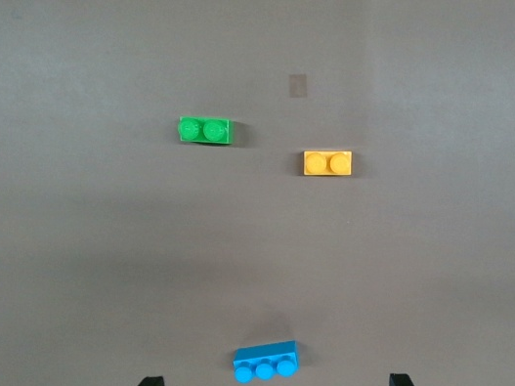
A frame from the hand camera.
From the wrist camera, does the blue brick at (268, 361) show up left or right of the gripper?
left
What's the distance between the gripper's fingertips and the small yellow plastic two-stud block? Measure in millimetres. A rough figure will do.
367
How far must the end effector move forward until its tips are level with the green brick at (194, 129)? Measure in millimetres. A rough figure will do.
336
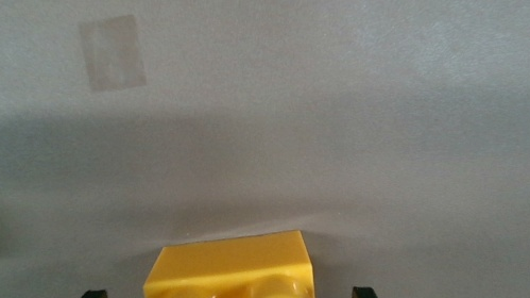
What's the distance between the gripper's fingertips and the small yellow plastic two-stud block? Measure in millimetres. A rough figure will do.
14
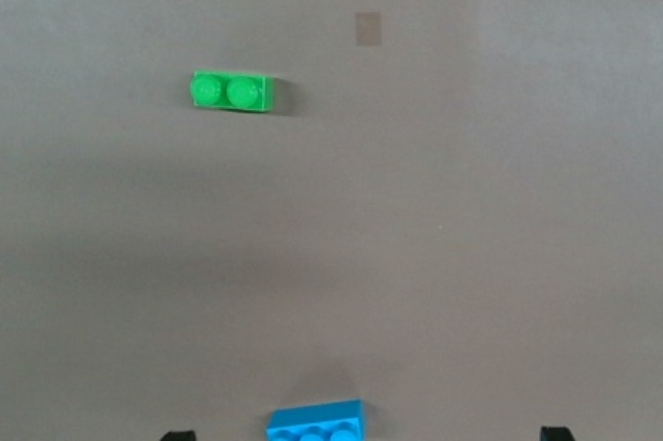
What's the distance between the gripper's fingertips and the green brick? Measure in millimetres. A rough figure will do.
418
